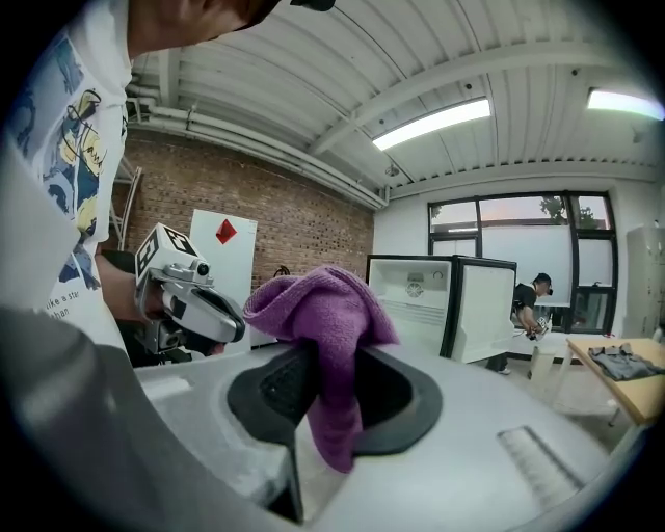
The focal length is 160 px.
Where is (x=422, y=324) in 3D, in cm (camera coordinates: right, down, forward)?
(44.0, 31.6, 71.8)

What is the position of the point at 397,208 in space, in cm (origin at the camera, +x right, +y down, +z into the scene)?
(112.8, -102.6, 271.9)

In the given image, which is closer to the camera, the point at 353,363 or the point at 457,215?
the point at 353,363

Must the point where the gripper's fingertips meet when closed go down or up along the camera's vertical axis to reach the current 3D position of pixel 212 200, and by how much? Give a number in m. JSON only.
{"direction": "up", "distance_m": 0.711}

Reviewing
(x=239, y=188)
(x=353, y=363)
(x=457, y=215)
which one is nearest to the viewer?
(x=353, y=363)

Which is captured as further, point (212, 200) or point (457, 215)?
point (457, 215)

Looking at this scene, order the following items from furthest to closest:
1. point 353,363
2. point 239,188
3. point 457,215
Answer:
point 457,215 → point 239,188 → point 353,363

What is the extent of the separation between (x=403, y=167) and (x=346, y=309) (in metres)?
2.59

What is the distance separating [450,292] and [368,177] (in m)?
2.46

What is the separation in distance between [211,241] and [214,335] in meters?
1.11

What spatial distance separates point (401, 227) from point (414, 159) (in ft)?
3.88

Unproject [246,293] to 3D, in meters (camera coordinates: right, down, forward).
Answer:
(-0.701, 0.235, 1.111)

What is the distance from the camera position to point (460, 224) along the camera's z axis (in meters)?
2.08

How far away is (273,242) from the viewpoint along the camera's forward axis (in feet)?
5.93

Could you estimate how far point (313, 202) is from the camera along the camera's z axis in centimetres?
214.3

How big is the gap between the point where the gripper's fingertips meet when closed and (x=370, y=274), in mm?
645

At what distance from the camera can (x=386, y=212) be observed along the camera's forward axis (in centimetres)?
288.6

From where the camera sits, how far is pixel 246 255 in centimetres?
110.1

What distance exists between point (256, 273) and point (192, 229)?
93.3 centimetres

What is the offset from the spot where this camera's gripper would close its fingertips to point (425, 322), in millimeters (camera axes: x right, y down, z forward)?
(458, 249, 601)

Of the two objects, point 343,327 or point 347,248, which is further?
point 347,248

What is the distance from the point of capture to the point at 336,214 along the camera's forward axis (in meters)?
2.43

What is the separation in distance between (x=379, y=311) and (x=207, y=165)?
2.08 meters

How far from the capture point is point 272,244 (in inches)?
71.01

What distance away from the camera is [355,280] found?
0.10 meters

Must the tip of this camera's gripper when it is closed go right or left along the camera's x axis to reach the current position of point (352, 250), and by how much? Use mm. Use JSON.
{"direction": "right", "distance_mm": 287}

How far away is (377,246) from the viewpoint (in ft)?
9.90
